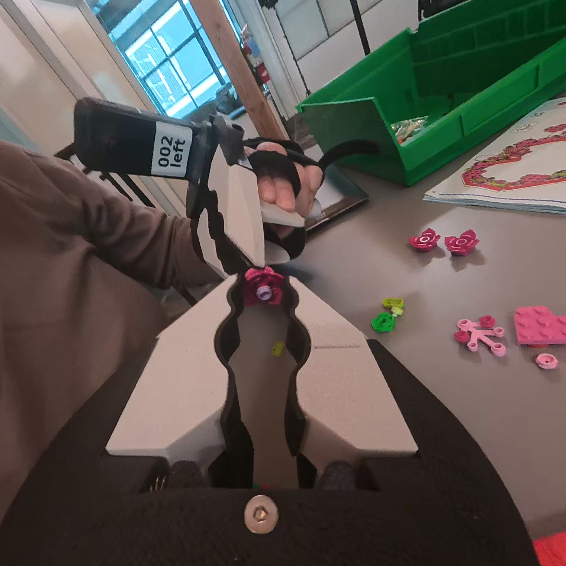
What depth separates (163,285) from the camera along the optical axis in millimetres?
443

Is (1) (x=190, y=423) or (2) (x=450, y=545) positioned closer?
(2) (x=450, y=545)

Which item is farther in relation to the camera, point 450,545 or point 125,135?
point 125,135

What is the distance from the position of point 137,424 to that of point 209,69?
5.703 metres

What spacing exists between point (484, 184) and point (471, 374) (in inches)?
7.64

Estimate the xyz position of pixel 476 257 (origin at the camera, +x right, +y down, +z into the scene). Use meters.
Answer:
(0.139, -0.016, 0.230)

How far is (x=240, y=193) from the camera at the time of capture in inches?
6.38

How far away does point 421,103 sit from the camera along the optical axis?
1.800ft

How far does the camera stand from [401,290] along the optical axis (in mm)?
239

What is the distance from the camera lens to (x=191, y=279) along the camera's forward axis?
43.2cm

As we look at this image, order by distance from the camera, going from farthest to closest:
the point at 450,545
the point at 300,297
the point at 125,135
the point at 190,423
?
the point at 125,135 → the point at 300,297 → the point at 190,423 → the point at 450,545

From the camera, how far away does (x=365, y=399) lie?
7.4 centimetres

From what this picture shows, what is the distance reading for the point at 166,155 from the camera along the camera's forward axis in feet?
0.790

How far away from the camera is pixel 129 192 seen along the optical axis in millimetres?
998

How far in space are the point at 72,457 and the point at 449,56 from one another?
0.612 metres

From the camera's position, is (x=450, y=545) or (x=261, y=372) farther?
(x=261, y=372)

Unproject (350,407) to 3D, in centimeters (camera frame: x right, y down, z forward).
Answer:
(1.6, 3.1, 7.2)

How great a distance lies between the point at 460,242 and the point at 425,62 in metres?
0.424

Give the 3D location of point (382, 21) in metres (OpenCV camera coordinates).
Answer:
(1.436, -3.831, 4.912)

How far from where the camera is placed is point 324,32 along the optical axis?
5278 millimetres

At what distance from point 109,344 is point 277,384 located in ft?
0.526

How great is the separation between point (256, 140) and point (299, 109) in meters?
0.328

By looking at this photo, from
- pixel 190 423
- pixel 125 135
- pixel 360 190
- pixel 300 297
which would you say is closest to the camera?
pixel 190 423
